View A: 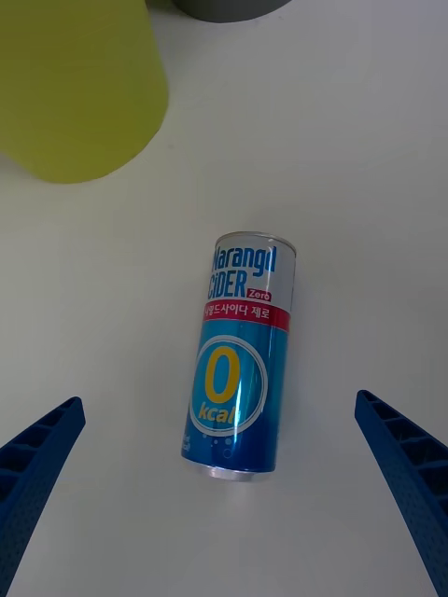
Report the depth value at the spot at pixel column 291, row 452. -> 9 inches
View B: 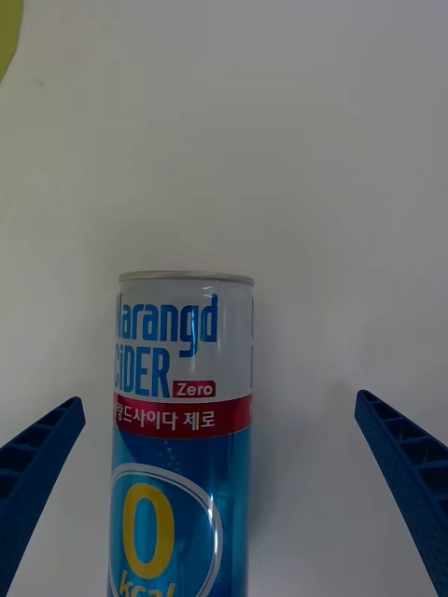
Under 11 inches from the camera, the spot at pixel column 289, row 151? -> yep
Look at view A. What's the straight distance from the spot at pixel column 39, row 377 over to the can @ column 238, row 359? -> 7 inches
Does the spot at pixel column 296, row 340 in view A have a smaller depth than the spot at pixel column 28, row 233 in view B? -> nope
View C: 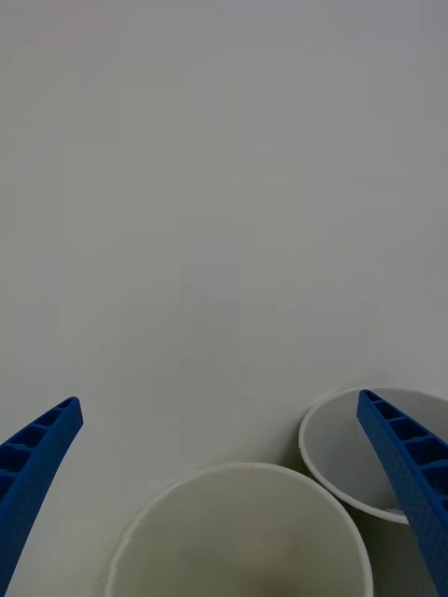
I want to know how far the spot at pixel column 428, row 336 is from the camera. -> 21 inches
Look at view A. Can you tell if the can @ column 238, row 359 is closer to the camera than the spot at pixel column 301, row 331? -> yep
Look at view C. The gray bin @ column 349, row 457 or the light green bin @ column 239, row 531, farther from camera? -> the gray bin
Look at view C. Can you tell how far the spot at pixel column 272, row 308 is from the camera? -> 16 inches
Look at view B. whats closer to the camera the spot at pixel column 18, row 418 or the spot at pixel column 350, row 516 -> the spot at pixel column 350, row 516
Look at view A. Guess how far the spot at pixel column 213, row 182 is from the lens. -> 11 inches
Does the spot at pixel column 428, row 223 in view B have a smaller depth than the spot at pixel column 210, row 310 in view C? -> yep
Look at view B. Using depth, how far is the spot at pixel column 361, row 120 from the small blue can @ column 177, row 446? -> 6 inches
